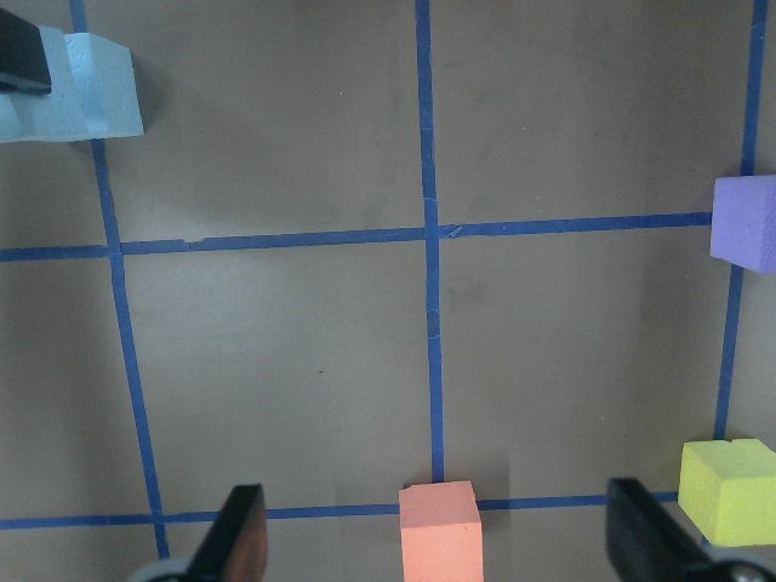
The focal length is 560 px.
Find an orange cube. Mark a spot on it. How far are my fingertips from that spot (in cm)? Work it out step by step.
Where the fingertips would meet: pixel (431, 494), depth ≈ 16.0 cm
Orange cube: pixel (438, 514), depth ≈ 44.1 cm
Forward = object depth − fingertip depth = 44.1 − 16.0 = 28.1 cm
Right of the fingertips ≈ 2.6 cm
Down from the fingertips ≈ 11.7 cm
Distance = √(forward² + right² + down²) = √(28.1² + 2.6² + 11.7²) = 30.5 cm
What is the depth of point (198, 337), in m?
0.46
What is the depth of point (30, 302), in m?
0.45
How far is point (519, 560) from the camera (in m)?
0.50
